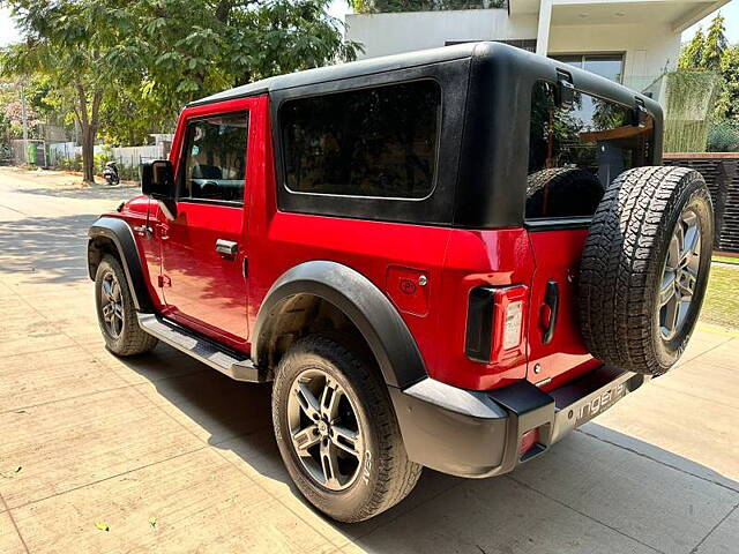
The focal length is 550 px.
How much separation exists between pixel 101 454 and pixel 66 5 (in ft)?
36.8

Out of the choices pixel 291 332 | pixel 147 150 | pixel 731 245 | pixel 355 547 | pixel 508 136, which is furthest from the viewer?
pixel 147 150

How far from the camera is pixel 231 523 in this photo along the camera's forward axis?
97.0 inches

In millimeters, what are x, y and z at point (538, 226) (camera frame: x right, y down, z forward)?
(657, -195, 2143)

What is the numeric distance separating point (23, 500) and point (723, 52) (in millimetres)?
37126

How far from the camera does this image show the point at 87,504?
2564mm

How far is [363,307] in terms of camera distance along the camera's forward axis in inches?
85.1

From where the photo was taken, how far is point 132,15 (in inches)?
382

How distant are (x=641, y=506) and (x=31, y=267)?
26.9 ft

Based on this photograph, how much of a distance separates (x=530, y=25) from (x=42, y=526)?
57.2 ft

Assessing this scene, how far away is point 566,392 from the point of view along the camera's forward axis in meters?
2.36

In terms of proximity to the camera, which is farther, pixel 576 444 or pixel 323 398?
pixel 576 444

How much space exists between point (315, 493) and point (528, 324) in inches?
49.8

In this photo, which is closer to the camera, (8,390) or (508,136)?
(508,136)

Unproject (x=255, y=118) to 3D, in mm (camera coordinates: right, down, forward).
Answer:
(-598, -834, 2900)

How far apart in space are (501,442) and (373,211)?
40.3 inches

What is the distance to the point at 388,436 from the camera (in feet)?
7.20

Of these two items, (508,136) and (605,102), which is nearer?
(508,136)

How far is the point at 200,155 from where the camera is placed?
3500mm

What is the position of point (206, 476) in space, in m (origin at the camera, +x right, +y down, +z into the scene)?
(-0.84, 1.02, 2.83)

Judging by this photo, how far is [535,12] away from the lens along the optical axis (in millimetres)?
15945

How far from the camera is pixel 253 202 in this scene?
9.46 ft

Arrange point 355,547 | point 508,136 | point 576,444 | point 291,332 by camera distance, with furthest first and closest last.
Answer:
point 576,444
point 291,332
point 355,547
point 508,136
